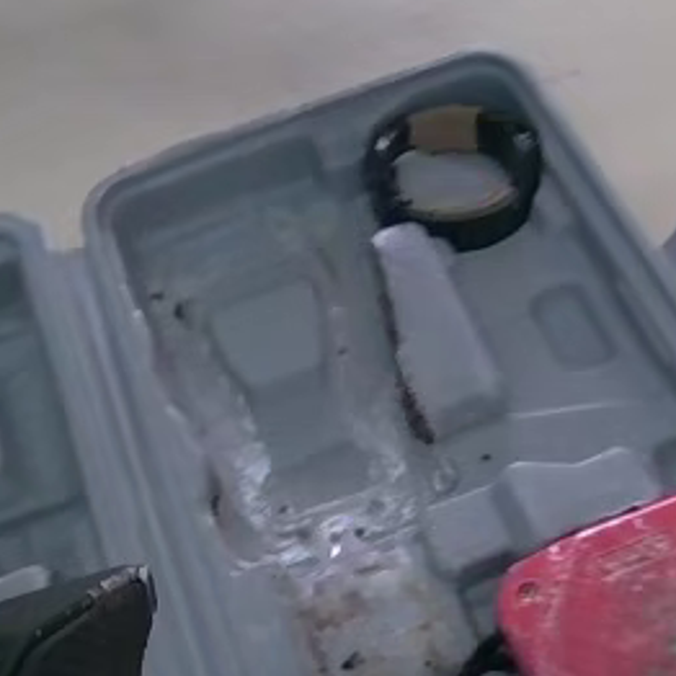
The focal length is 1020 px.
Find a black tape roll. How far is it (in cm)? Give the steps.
Position in the image: (455, 127)
Endpoints: (368, 152), (533, 196)
Apparent span = √((533 − 368)² + (196 − 152)²) = 171 px
Actual span ≈ 4.4 cm
Distance from the camera = focal length × actual span ÷ apparent span = 1020 × 4.4 ÷ 171 = 26.2 cm
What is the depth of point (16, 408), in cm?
24.6
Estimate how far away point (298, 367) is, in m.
0.250
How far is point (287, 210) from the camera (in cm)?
27.5
